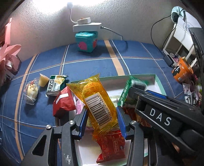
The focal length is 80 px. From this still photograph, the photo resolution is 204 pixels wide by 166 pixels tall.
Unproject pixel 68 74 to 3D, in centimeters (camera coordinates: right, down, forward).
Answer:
(-11.5, -4.6, 25.0)

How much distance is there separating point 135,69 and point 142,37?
303mm

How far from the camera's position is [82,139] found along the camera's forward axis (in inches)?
6.19

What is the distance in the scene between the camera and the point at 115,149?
0.385 feet

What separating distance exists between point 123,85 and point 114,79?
36 mm

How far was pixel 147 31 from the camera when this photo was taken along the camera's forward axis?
1.109ft

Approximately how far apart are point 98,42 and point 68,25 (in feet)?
0.606

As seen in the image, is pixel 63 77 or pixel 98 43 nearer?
pixel 63 77

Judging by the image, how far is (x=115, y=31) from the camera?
34.0cm

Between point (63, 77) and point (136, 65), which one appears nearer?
point (63, 77)

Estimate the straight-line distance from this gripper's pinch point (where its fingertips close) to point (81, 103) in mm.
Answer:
56

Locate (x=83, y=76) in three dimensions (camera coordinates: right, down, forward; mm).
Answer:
(-58, -35, 247)

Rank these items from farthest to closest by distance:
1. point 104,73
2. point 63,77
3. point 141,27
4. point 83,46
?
point 141,27 > point 83,46 > point 104,73 > point 63,77

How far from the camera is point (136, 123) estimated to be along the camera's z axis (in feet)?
0.240

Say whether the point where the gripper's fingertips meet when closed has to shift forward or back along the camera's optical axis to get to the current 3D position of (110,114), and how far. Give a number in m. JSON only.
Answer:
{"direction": "back", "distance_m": 0.024}

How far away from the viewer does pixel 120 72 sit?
265mm

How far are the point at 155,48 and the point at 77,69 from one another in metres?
0.526

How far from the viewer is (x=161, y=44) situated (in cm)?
42.0

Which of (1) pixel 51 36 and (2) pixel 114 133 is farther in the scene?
(1) pixel 51 36

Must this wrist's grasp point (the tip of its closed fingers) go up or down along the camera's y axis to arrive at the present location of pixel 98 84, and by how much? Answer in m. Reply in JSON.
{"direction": "up", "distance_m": 0.040}

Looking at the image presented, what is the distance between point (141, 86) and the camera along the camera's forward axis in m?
0.129

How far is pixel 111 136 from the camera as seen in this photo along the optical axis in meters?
0.135

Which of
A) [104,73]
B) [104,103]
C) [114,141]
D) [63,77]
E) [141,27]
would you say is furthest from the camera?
[141,27]

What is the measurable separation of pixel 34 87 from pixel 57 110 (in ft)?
0.431

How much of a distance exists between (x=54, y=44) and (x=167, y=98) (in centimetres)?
50.0

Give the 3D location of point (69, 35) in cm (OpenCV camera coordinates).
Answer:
(-16.4, -26.4, 30.5)

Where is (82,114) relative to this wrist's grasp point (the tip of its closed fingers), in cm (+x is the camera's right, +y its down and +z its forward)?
(-2.3, -0.1, -3.9)
